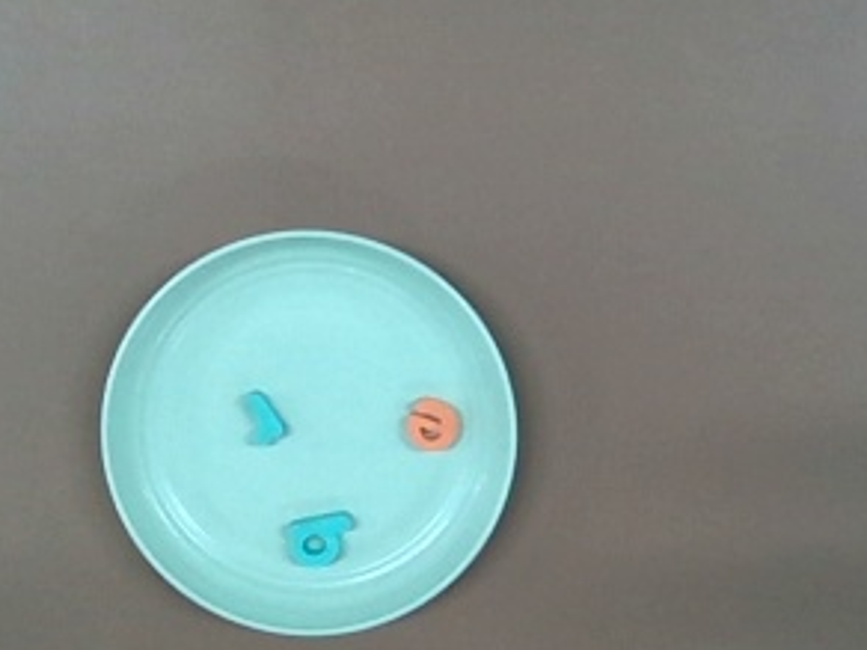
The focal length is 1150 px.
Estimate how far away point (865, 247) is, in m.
0.560
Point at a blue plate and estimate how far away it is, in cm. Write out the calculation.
Position in the image: (313, 428)
Edges: (102, 433), (515, 433)
Apparent span = 515 - 102 = 413 px
Real span ≈ 19.8 cm
Depth = focal length · real span / apparent span = 1150 · 19.8 / 413 = 55.1 cm
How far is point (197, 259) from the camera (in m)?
0.564
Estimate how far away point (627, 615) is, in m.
0.587
